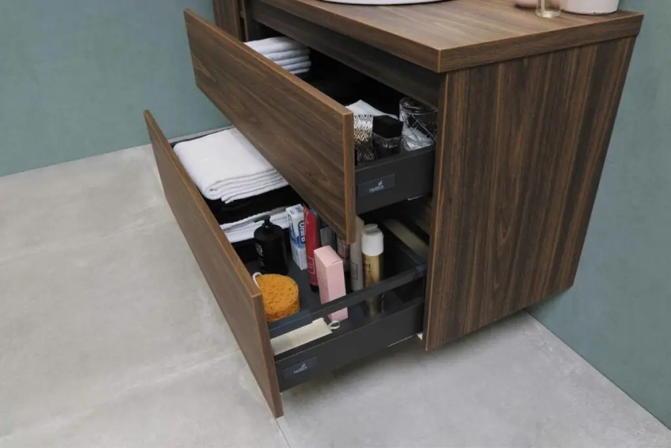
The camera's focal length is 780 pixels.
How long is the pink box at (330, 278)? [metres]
0.141 m
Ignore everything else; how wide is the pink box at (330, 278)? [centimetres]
5.3 cm
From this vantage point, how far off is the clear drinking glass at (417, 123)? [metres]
1.435 m
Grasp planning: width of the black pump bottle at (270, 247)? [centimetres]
6.4 cm
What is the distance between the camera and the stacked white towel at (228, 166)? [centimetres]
170.1 cm
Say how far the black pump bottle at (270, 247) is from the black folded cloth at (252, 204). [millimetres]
128 mm
